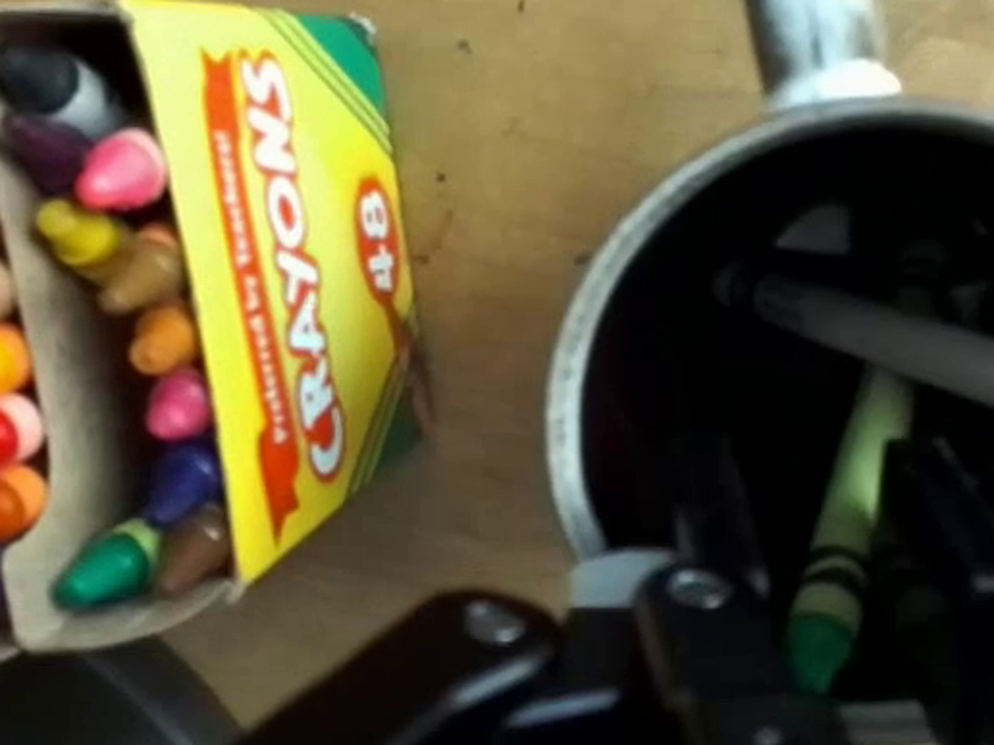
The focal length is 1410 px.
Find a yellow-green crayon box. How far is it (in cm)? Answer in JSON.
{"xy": [299, 264], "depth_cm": 20.1}
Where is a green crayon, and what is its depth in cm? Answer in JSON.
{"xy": [852, 503], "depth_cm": 17.2}
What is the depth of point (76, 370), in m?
0.175
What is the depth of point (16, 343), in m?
0.168
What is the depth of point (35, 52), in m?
0.164
